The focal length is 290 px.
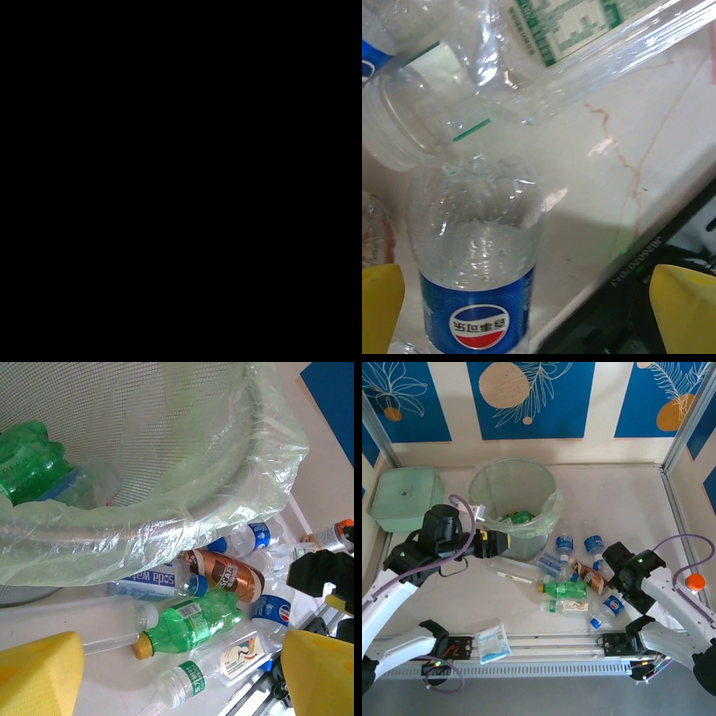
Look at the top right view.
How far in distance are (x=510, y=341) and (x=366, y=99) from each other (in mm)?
123

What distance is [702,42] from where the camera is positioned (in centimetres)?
16.5

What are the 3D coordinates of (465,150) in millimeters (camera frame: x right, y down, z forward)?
(-42, -15, 162)

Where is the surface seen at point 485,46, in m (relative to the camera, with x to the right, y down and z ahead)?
(-0.020, -0.048, 0.105)

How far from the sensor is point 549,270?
0.621 ft

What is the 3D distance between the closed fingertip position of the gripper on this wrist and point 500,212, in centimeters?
3.7

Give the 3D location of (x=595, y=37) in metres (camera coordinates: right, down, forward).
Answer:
(0.020, -0.049, 0.102)

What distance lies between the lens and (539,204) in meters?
0.176

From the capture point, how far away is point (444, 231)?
124 mm

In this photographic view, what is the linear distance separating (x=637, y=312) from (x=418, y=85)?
17.1 cm

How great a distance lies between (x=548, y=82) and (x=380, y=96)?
65 mm

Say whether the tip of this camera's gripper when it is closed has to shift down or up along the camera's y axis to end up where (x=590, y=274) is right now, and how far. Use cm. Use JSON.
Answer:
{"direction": "down", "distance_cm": 3.1}

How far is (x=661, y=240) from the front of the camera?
19.2 cm

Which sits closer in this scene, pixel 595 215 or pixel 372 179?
pixel 372 179

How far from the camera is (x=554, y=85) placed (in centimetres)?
11.0

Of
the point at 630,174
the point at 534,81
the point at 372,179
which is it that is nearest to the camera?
the point at 534,81

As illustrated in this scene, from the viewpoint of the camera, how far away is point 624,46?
0.351 feet

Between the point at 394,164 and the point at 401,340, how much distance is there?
136 mm

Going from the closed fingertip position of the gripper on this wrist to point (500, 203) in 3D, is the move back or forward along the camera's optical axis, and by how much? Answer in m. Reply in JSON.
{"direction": "forward", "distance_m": 0.030}

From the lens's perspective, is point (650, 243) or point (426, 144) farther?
point (650, 243)

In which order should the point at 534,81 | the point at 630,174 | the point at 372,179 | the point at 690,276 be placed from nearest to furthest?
the point at 690,276 → the point at 534,81 → the point at 372,179 → the point at 630,174

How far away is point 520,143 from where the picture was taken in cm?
16.6

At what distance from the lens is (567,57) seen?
10.4 centimetres

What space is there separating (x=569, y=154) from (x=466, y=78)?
0.263 feet

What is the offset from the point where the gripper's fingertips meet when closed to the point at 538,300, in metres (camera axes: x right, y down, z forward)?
(0.003, 0.049, 0.100)

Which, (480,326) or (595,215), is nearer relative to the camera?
(480,326)
